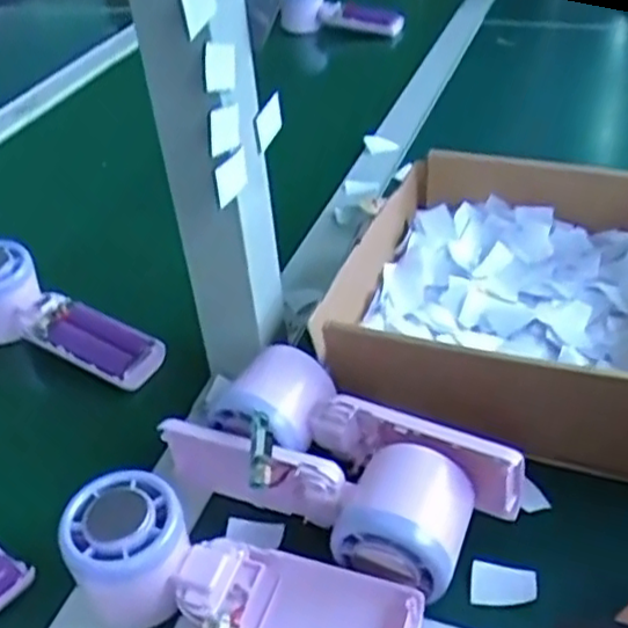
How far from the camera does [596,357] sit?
45.8 cm

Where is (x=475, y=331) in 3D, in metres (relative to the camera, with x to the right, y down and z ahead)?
(0.101, 0.011, 0.477)

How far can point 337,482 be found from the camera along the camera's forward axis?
374mm

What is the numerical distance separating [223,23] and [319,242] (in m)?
0.291

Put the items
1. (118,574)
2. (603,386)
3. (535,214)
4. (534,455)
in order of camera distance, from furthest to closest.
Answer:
1. (535,214)
2. (534,455)
3. (603,386)
4. (118,574)

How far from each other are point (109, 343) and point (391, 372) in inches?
7.74

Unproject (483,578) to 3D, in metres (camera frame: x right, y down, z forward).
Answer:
(0.081, 0.127, 0.366)

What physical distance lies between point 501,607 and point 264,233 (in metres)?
0.232

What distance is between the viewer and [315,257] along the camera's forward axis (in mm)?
628

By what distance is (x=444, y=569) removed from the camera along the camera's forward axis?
1.099 ft

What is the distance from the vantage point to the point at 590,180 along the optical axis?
21.15 inches

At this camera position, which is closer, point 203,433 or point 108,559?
point 108,559

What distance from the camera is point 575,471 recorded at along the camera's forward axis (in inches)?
16.34

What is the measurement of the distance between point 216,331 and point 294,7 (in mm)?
671

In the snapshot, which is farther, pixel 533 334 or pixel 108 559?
pixel 533 334

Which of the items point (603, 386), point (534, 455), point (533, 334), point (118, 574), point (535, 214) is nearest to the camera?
point (118, 574)

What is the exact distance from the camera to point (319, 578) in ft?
1.136

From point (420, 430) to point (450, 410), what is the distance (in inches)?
2.22

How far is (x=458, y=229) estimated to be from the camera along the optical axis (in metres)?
0.534

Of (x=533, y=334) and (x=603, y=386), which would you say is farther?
(x=533, y=334)

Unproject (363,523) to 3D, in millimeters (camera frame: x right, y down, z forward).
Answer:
(22, 93, 337)

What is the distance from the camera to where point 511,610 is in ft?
1.164

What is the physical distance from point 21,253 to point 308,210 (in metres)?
0.605
